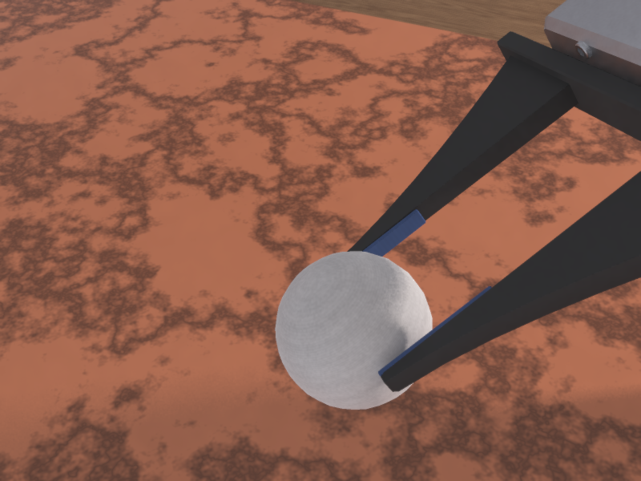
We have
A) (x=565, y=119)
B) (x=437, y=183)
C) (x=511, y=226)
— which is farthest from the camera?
(x=565, y=119)

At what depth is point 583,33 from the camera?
0.187 metres

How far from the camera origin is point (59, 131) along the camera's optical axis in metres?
0.809

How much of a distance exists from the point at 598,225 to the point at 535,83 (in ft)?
0.204

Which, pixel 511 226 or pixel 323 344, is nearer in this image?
pixel 323 344

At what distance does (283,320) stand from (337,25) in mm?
898

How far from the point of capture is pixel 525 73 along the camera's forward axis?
0.211m

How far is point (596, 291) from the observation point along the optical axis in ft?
0.504

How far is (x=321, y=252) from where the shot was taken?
64.4 cm

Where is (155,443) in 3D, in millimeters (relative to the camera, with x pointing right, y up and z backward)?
(-112, -138, -495)

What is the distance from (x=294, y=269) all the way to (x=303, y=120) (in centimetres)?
24.9

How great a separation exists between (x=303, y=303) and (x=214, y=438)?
1.157ft

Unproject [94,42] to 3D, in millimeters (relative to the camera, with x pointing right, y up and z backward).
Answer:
(-306, 268, -987)

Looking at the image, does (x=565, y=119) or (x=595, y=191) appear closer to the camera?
(x=595, y=191)

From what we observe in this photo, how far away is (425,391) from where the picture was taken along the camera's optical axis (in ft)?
1.721

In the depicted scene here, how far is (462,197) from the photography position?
27.67 inches

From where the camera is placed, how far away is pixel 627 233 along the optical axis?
15.2 centimetres

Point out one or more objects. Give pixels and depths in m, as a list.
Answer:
- ball (349, 327): 0.166 m
